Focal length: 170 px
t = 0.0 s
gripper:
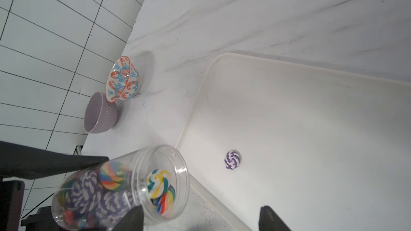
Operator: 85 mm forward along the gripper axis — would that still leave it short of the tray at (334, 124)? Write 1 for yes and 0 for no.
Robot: 1
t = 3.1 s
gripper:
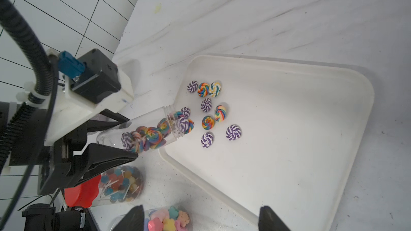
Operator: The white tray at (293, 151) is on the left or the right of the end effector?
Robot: right
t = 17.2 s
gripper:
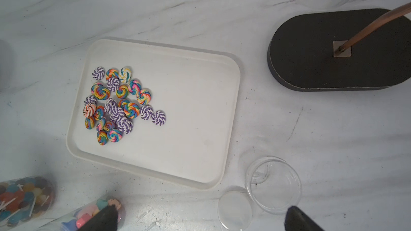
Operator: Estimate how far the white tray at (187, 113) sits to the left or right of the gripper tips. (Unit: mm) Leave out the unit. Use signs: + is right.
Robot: -25
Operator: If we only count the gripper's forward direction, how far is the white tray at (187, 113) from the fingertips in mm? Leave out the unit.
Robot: 219
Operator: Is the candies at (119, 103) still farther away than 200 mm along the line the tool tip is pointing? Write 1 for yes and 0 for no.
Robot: 1
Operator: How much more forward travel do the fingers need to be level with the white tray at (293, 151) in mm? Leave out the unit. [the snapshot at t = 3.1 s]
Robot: 130
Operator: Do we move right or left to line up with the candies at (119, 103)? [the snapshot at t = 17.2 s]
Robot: left
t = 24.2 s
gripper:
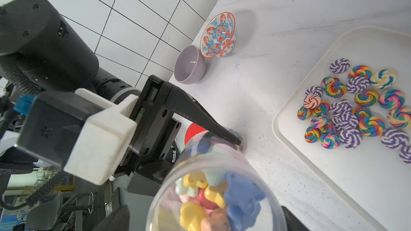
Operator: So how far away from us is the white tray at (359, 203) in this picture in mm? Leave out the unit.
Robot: 245
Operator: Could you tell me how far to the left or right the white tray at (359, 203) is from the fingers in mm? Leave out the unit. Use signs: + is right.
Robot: 228
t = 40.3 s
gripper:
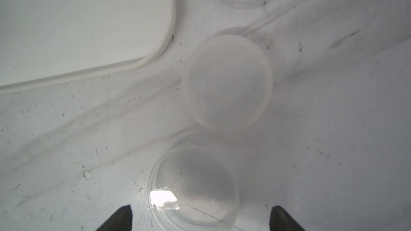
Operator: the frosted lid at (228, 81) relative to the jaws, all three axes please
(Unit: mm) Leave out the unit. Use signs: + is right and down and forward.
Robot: (18, -57, 51)
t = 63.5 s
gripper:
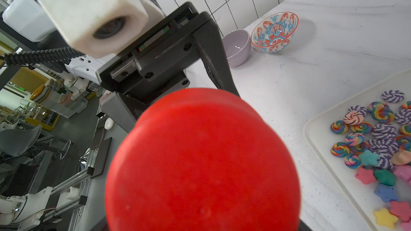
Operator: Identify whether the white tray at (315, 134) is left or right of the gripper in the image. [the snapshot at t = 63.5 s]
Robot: right
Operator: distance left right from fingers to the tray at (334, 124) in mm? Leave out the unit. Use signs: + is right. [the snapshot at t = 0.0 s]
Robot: 153
